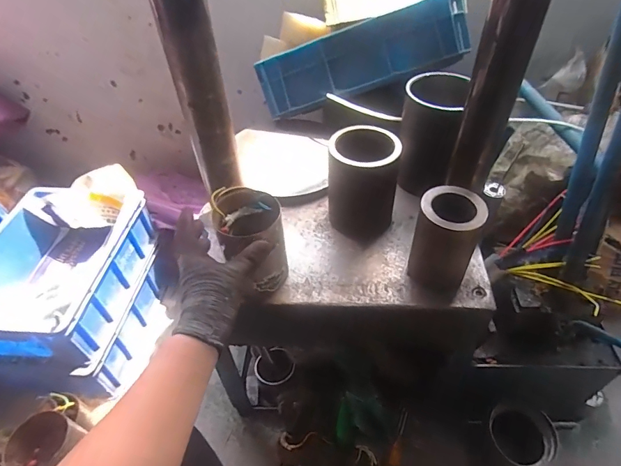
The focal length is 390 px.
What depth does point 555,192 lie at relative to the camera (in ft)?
2.390

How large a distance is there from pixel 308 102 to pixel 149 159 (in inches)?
26.40

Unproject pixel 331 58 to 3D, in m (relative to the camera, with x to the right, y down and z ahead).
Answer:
(0.044, -0.352, 0.795)

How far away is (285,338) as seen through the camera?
0.899 m

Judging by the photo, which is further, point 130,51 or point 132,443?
point 130,51

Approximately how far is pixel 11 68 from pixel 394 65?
3.573ft

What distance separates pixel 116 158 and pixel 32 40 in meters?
0.360

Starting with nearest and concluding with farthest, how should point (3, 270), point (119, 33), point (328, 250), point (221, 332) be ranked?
point (221, 332)
point (328, 250)
point (3, 270)
point (119, 33)

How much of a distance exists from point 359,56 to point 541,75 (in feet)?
2.079

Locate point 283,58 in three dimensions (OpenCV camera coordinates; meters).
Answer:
(-0.054, -0.361, 0.825)

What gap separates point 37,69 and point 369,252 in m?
1.128

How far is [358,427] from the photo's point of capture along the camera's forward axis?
2.713 feet

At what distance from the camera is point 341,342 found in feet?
2.908

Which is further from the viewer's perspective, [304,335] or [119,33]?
[119,33]

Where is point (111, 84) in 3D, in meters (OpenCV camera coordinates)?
(-0.568, -0.429, 1.179)

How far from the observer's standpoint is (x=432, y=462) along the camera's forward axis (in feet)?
2.598

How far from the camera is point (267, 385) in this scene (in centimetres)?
90.4

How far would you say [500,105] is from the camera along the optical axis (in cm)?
51.2

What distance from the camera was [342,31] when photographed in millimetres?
768

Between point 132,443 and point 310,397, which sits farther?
point 310,397

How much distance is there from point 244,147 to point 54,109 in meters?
0.768

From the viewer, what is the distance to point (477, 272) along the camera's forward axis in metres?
0.608

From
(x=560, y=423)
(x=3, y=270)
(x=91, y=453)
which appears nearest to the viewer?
(x=91, y=453)
